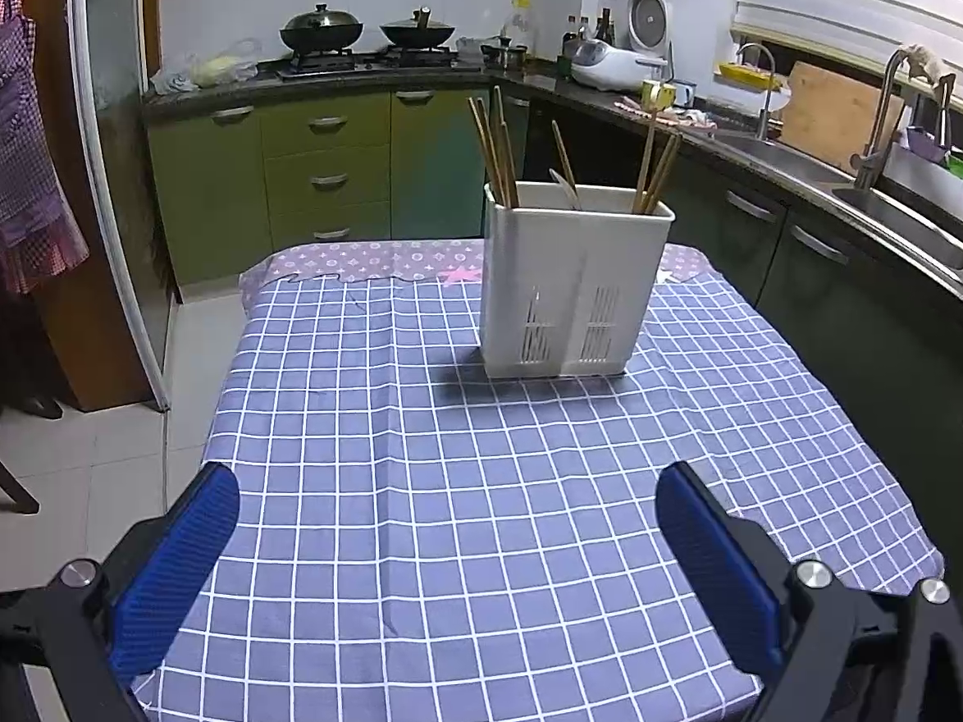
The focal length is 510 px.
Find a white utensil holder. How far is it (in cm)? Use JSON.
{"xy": [567, 281], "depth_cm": 38.1}
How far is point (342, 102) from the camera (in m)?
1.624
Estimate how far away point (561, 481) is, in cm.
34.6
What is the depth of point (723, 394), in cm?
42.5
